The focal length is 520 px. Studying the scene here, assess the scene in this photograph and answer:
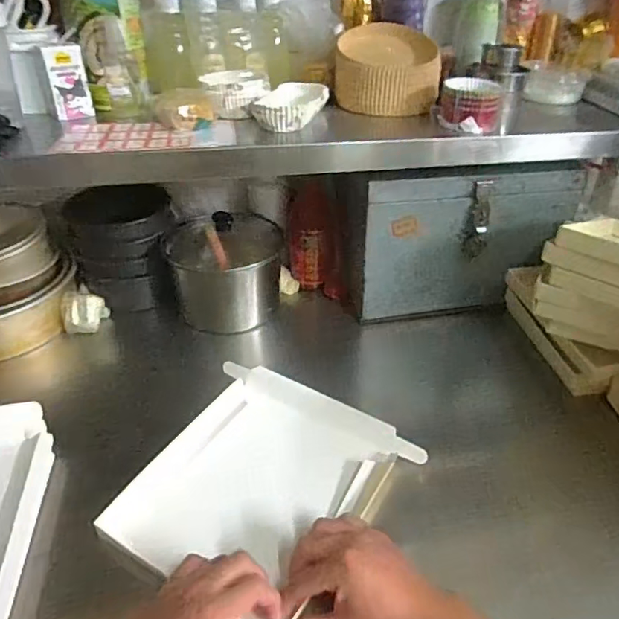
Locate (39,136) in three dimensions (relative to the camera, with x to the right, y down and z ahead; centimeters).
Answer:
(-35.2, -22.7, 69.8)

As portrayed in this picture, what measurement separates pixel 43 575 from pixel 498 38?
949mm

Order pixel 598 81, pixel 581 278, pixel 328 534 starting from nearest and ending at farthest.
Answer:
pixel 328 534
pixel 581 278
pixel 598 81

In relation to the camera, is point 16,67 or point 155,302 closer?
point 16,67

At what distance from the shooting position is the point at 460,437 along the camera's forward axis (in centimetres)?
87.2

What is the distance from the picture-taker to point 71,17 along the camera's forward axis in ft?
2.219

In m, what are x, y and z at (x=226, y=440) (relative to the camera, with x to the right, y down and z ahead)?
(-0.097, 0.155, 0.635)

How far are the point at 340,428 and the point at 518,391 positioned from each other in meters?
0.325

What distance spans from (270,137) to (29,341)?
0.474m

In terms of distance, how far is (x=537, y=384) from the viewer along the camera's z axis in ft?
2.572

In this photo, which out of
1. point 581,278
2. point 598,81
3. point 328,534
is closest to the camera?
point 328,534

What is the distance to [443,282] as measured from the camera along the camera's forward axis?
32.37 inches

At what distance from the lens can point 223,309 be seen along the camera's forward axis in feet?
2.805

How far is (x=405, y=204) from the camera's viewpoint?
747mm

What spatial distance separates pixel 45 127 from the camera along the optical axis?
702 millimetres

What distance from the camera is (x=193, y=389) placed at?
2.896 feet

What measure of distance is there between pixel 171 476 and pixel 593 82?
32.71 inches

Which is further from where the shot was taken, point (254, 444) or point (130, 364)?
point (130, 364)

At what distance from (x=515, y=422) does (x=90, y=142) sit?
0.718 meters

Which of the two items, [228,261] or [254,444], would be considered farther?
[228,261]

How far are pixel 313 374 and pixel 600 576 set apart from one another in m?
0.531

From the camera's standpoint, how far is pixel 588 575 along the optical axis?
559 millimetres

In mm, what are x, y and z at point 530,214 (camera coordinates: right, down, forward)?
(340, -146, 777)
